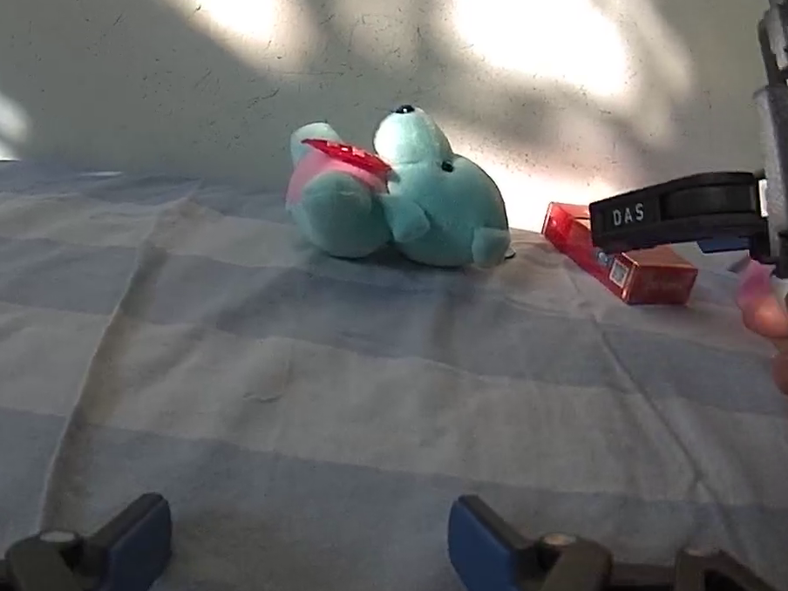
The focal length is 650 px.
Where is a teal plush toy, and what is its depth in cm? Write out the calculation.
Location: (421, 199)
Opposite edges: (293, 175), (499, 191)
Size in pixels = sqrt((499 - 293)^2 + (191 - 175)^2) = 207 px
True size: about 9.8 cm
Distance from the camera = focal length * true size / size in pixels = 650 * 9.8 / 207 = 30.8 cm
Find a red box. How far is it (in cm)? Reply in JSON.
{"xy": [649, 274], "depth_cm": 31.5}
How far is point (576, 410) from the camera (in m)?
0.228
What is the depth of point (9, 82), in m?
0.363
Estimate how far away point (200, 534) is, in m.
0.163
